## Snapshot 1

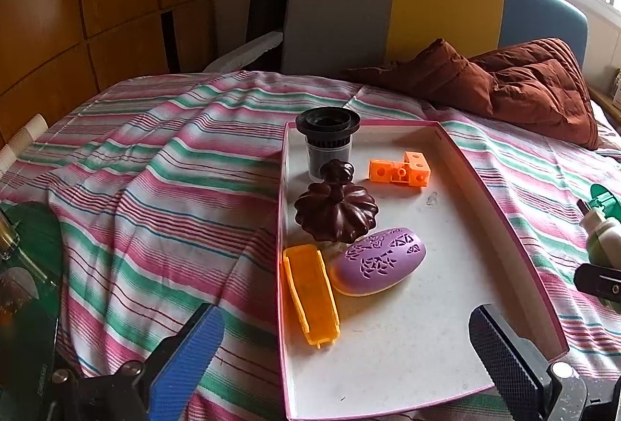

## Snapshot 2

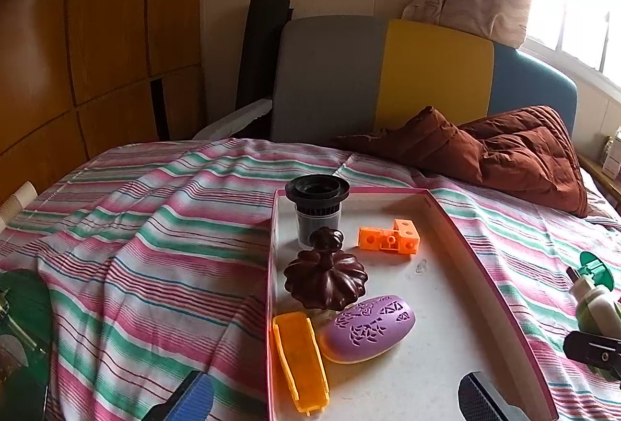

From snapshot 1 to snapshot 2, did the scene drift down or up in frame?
down
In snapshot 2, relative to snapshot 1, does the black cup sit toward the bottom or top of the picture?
bottom
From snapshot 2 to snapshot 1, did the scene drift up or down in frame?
up
